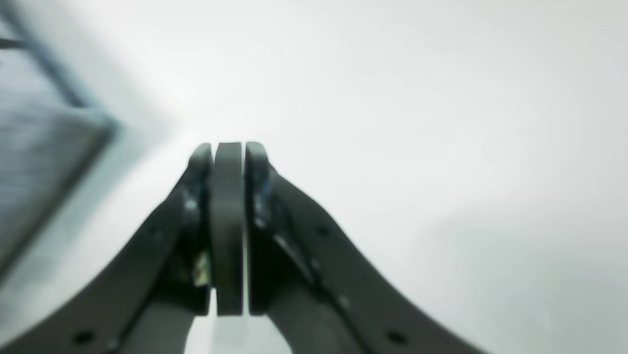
I'd like the distance from the camera to the spot at pixel (x=590, y=341). Measure in cm. Just the number.
=> 14.0
what depth is the spot at pixel (x=9, y=254) at
Measure in cm. Just the number.
=> 18.2
what is distance of the spot at pixel (x=414, y=136) to the camera
Measure in cm. Just the number.
=> 15.5
What's the camera depth reading for the spot at pixel (x=284, y=60), in cm? Just the number.
=> 16.7
Find the depth of the spot at pixel (x=585, y=139). Measure in cm. Just the number.
=> 14.3
From the camera, how far is the spot at pixel (x=30, y=274), in cm? Just the number.
=> 19.2
